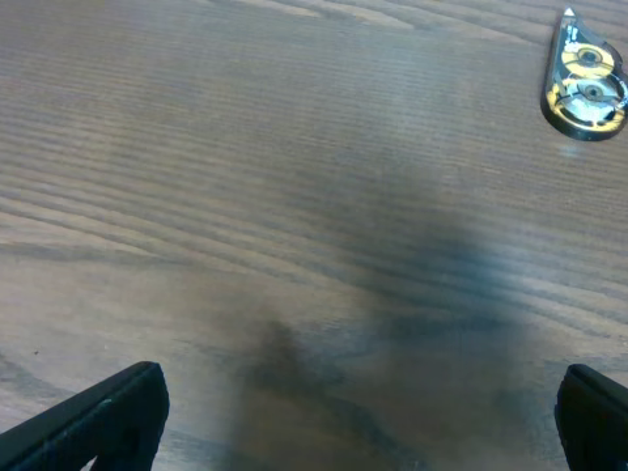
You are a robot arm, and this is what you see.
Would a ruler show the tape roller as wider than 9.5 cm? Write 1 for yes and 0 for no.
0
